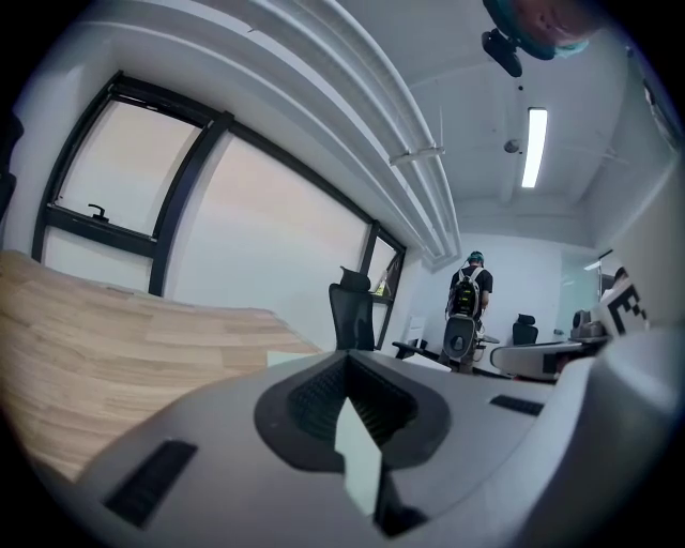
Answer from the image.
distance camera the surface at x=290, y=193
Roughly 106.1 centimetres
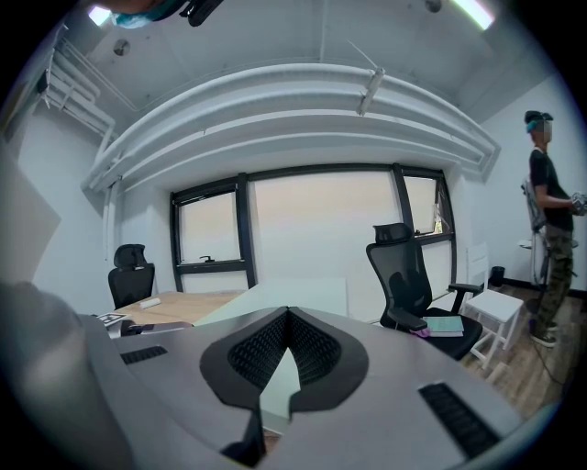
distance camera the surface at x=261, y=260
Roughly 125.3 centimetres
